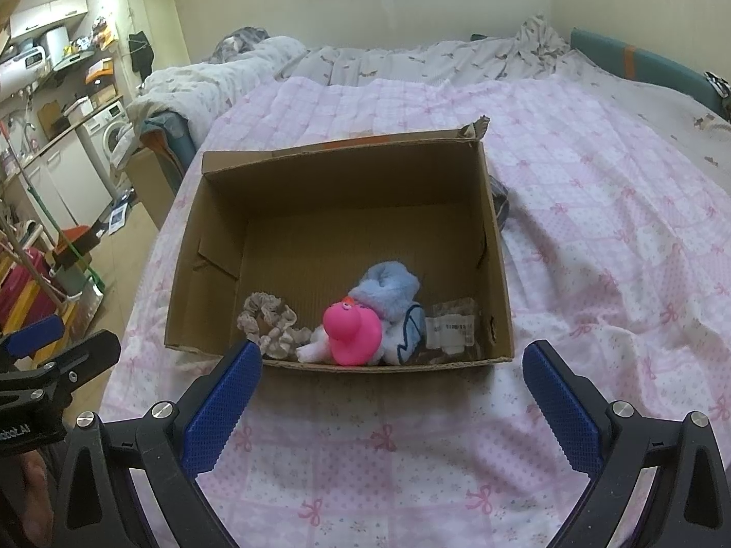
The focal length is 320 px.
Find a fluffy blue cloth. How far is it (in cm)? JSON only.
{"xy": [387, 287], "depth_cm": 25.3}
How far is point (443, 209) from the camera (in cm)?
34.6
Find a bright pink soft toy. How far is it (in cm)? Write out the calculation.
Position in the image: (352, 327)
Endpoints: (329, 338), (381, 323)
Span in the image = sqrt((381 - 329)^2 + (338 - 323)^2) = 54 px
Physical span: about 4.0 cm
Distance from the camera = focal length * physical span / span in the image = 320 * 4.0 / 54 = 23.7 cm
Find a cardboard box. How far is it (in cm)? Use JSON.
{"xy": [292, 225], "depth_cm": 36.5}
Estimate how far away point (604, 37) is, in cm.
89.4
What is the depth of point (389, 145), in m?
0.26
